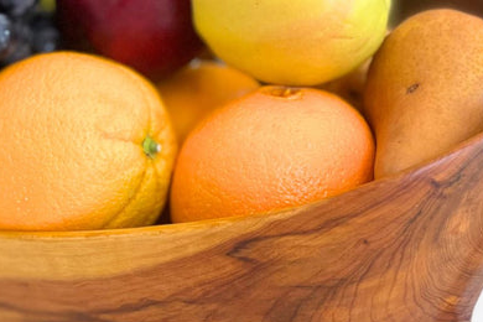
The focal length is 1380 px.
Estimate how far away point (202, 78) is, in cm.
61.5
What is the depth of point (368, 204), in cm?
45.5
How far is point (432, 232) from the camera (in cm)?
45.8
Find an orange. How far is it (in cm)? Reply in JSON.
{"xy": [62, 147], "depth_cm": 52.1}
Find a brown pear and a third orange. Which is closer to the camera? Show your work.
Brown pear: pixel (441, 87), depth ~ 49.3 cm
Third orange: pixel (201, 93), depth ~ 60.4 cm
Comparison: 49.3 < 60.4
Answer: brown pear
